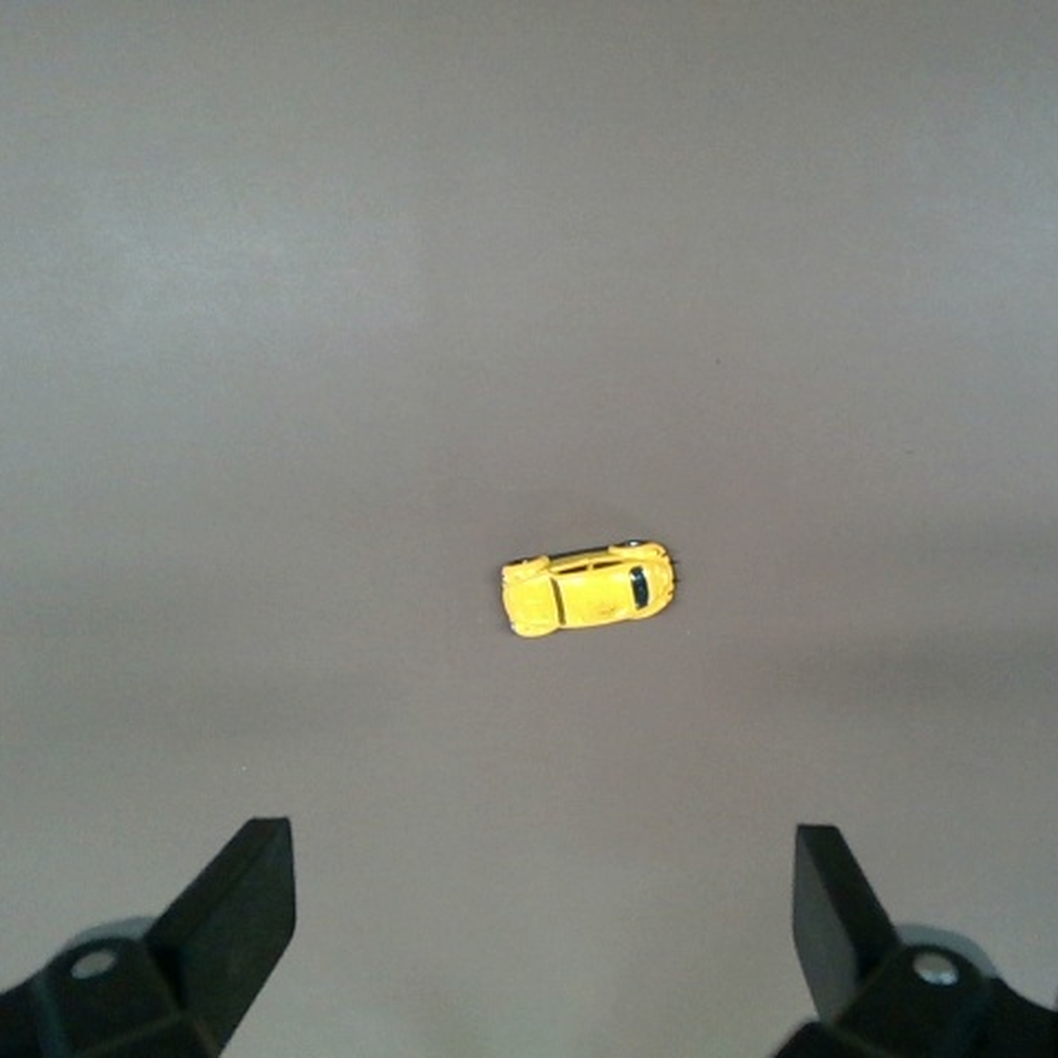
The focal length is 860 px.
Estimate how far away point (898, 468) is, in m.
0.52
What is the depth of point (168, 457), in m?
0.53
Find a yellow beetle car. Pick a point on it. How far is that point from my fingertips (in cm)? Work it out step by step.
Where the fingertips would meet: at (551, 842), depth: about 16.4 cm
Yellow beetle car: at (624, 583), depth: about 50.2 cm
Forward = object depth - fingertip depth = 50.2 - 16.4 = 33.8 cm
Right of the fingertips: about 2.1 cm
Down from the fingertips: about -3.0 cm
Straight-line distance = sqrt(forward^2 + right^2 + down^2) = sqrt(33.8^2 + 2.1^2 + (-3.0)^2) = 34.0 cm
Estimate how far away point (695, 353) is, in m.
0.51
